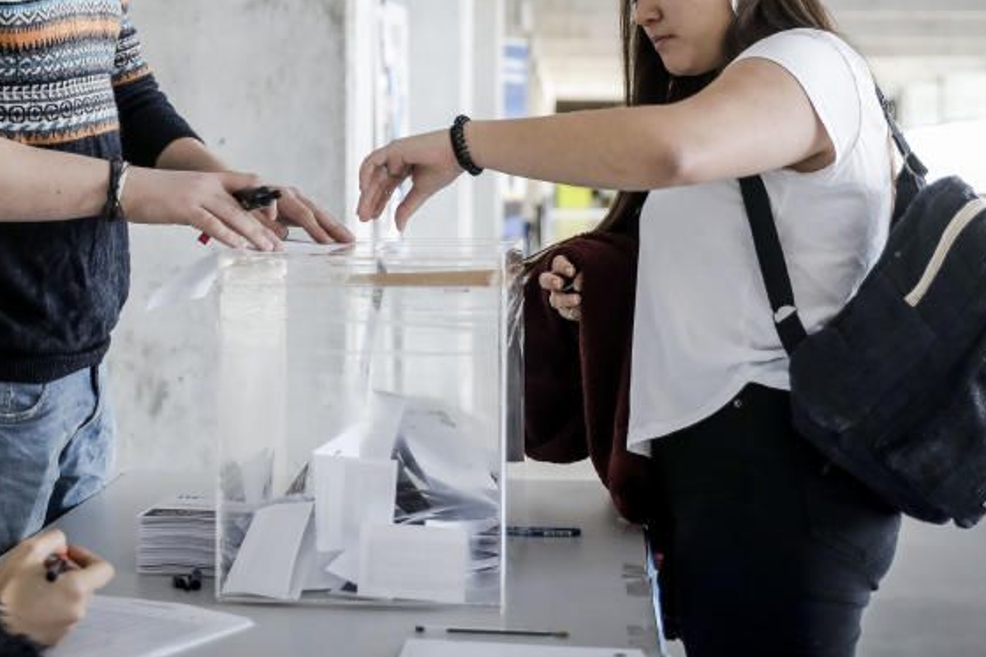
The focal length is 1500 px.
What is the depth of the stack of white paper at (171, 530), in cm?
156.2
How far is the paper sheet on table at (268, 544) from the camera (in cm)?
146.9
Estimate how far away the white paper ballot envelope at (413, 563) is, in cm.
144.2
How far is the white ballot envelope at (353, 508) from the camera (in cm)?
145.6
